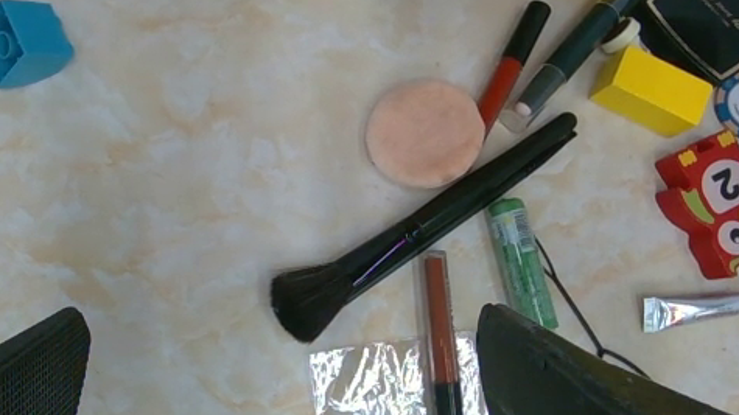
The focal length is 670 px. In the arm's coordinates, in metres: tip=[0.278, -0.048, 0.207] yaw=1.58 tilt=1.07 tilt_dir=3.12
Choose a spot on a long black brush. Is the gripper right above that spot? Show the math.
Long black brush: at (313, 289)
Going straight down, the gripper lands at: (256, 349)
Gap right in the picture ~ 0.027 m
Gap up in the picture ~ 0.029 m
Picture right, in the arm's axes = (cos(yaw), sin(yaw)) = (cos(1.58), sin(1.58)) = (-0.009, 1.000)
Picture up, in the arm's axes = (-sin(yaw), cos(yaw)) = (-1.000, -0.009)
Move = gap right * picture right + gap up * picture up = 0.027 * (-0.009, 1.000) + 0.029 * (-1.000, -0.009) = (-0.029, 0.027) m
Goal = tip + move = (0.278, -0.048) + (-0.029, 0.027) = (0.249, -0.021) m
Length of the move = sqrt((-0.029)**2 + 0.027**2) = 0.040 m
Lined up (within 0.02 m)? 0.040 >= 0.02, so no
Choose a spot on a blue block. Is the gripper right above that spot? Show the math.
Blue block: at (25, 47)
Going straight down, the gripper lands at: (256, 349)
Gap right in the picture ~ -0.113 m
Gap up in the picture ~ 0.140 m
Picture right, in the arm's axes = (cos(yaw), sin(yaw)) = (cos(1.58), sin(1.58)) = (-0.009, 1.000)
Picture up, in the arm's axes = (-sin(yaw), cos(yaw)) = (-1.000, -0.009)
Move = gap right * picture right + gap up * picture up = -0.113 * (-0.009, 1.000) + 0.140 * (-1.000, -0.009) = (-0.139, -0.114) m
Goal = tip + move = (0.278, -0.048) + (-0.139, -0.114) = (0.139, -0.162) m
Length of the move = sqrt((-0.139)**2 + (-0.114)**2) = 0.180 m
Lined up (within 0.02 m)? 0.180 >= 0.02, so no
